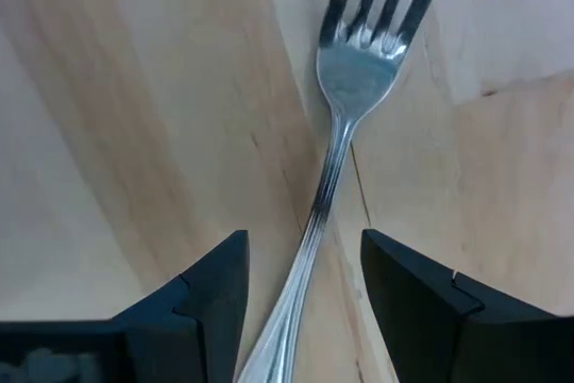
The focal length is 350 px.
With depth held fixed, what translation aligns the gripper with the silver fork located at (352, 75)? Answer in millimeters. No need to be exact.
12 to the right, 51 up
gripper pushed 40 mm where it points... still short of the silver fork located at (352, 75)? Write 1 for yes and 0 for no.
0
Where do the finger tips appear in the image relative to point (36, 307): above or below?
above
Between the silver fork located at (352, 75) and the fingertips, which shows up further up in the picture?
the silver fork located at (352, 75)
